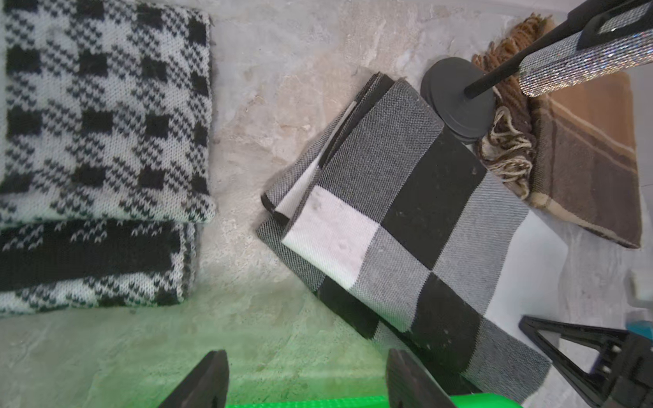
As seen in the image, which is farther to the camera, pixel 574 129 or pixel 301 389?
pixel 574 129

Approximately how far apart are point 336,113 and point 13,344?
0.326m

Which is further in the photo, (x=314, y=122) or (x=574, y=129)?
(x=574, y=129)

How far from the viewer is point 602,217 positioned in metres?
0.392

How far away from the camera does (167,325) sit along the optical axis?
0.210 meters

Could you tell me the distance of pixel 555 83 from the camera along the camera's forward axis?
0.248m

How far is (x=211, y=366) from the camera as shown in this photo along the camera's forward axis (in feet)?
0.251

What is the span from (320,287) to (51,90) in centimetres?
25.6

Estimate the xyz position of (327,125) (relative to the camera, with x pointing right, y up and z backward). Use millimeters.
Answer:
(0, 81, -291)

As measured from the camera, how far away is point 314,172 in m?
0.270

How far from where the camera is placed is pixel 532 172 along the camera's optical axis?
1.180 feet

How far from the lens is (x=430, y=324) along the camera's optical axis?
0.271 m

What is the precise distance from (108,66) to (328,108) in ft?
0.652

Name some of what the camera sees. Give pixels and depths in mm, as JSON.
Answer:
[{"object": "grey checked scarf", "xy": [411, 217], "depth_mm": 282}]

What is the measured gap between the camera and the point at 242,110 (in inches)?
10.25

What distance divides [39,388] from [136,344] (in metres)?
0.063

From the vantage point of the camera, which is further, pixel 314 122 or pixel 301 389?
pixel 314 122

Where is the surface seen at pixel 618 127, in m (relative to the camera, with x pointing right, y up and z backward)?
(0.457, 0.114, -0.436)
